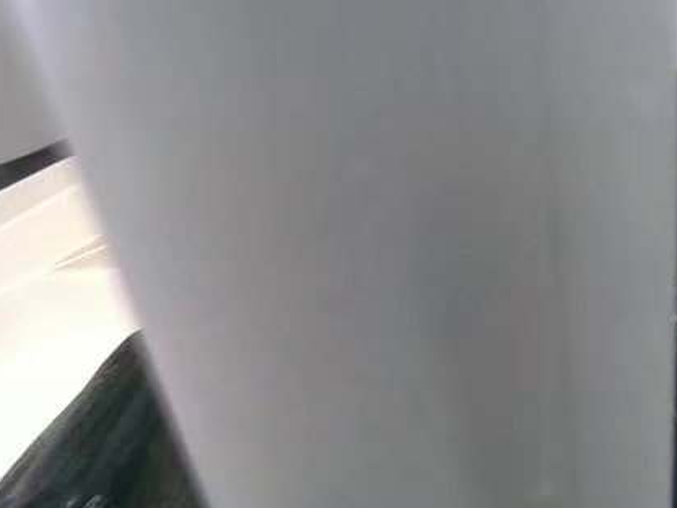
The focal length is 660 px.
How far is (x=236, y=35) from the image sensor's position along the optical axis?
0.04m

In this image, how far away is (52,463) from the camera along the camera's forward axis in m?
0.07

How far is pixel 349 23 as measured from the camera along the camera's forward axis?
0.04 meters

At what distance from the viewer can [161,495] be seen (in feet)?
0.23

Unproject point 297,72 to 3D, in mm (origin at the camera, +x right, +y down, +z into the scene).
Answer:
(-3, -12, 43)

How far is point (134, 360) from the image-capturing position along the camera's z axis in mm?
76

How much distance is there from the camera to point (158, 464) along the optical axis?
6.8cm

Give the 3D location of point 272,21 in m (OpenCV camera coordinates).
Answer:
(-0.004, -0.015, 0.042)

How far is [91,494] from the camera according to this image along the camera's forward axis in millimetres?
63

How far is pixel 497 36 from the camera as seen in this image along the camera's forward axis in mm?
44

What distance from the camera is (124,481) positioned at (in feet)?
0.21
